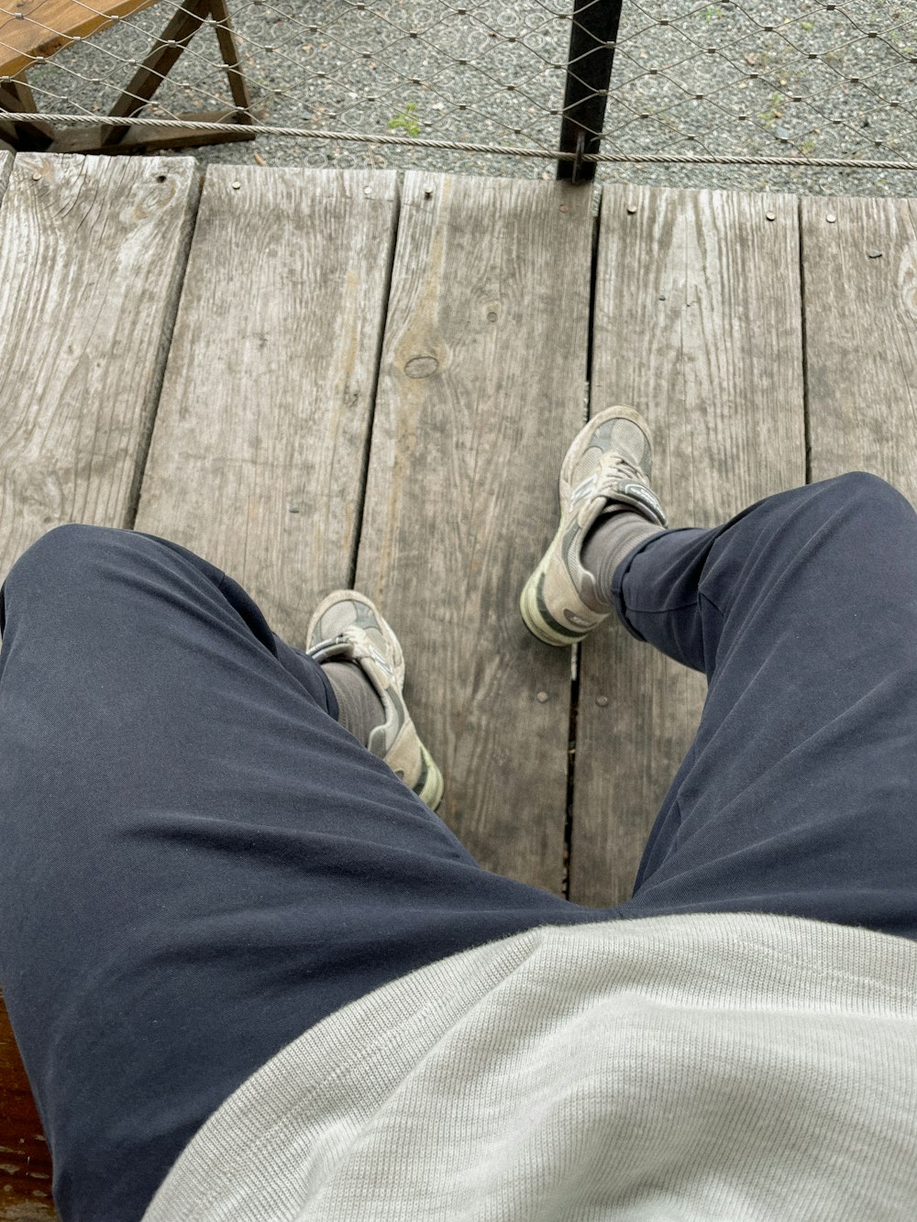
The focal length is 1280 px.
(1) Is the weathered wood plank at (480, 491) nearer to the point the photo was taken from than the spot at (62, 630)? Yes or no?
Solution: no
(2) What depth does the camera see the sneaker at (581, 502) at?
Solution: The sneaker at (581, 502) appears at a camera distance of 141.8 centimeters.
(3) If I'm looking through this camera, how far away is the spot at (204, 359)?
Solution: The camera is separated from the spot at (204, 359) by 154.8 centimeters.
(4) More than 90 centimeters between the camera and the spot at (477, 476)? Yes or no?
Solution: yes
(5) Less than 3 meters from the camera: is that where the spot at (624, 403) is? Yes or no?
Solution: yes
